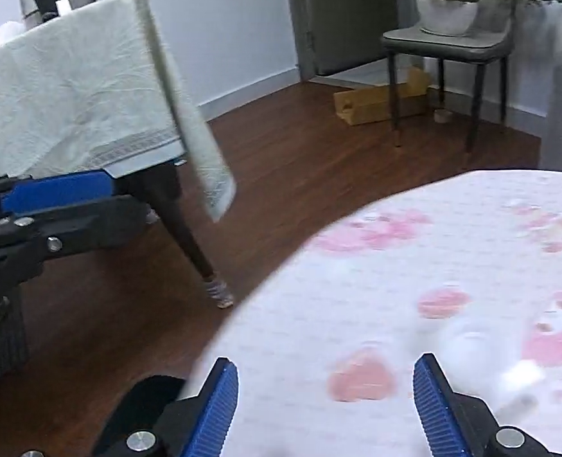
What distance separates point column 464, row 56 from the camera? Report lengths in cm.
104 cm
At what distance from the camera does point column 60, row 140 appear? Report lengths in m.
0.52 m
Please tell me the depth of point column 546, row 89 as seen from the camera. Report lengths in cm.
124 cm
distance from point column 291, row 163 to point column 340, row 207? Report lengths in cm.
37 cm
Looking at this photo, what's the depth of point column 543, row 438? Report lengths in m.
0.12 m
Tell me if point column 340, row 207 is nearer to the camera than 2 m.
yes
